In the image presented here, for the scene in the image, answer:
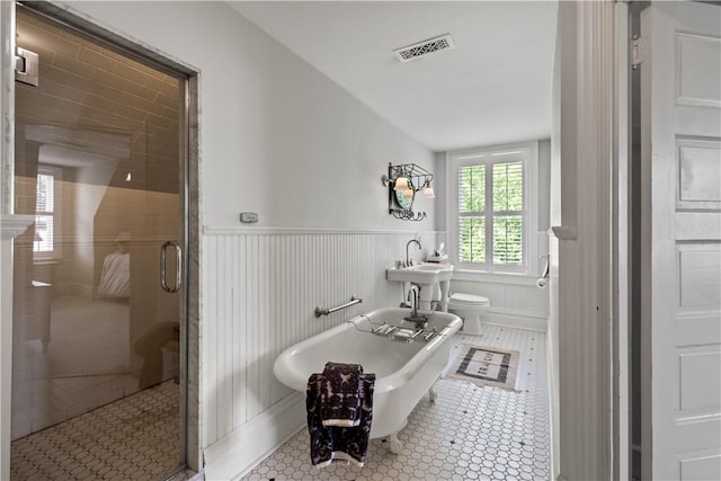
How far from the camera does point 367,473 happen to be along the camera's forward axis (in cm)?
166

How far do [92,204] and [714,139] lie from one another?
2.77 metres

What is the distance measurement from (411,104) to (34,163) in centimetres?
262

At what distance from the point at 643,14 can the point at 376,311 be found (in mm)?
2329

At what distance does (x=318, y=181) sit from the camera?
7.59ft

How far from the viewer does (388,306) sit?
3260 mm

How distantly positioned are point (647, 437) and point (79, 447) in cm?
242

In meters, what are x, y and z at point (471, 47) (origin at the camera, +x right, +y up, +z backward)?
(0.70, 1.22, -1.97)

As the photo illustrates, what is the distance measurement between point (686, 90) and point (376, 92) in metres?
2.08

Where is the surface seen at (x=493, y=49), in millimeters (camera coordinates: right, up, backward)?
(847, 1216, -1983)

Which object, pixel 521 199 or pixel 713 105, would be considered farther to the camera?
pixel 521 199

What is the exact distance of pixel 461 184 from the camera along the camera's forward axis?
4.52m

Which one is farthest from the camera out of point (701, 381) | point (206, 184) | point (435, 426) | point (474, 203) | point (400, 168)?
point (474, 203)

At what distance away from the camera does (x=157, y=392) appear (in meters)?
1.77

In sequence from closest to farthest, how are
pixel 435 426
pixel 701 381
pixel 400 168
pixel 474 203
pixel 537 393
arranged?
pixel 701 381 → pixel 435 426 → pixel 537 393 → pixel 400 168 → pixel 474 203

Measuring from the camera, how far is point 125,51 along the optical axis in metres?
1.35

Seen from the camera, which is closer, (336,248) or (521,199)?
(336,248)

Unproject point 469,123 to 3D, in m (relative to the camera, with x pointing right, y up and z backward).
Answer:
(1.18, 1.27, -3.38)

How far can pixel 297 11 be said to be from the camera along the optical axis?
5.53ft

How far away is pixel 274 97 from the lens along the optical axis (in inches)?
76.8

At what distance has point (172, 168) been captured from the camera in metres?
1.62

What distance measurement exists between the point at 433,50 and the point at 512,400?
101 inches
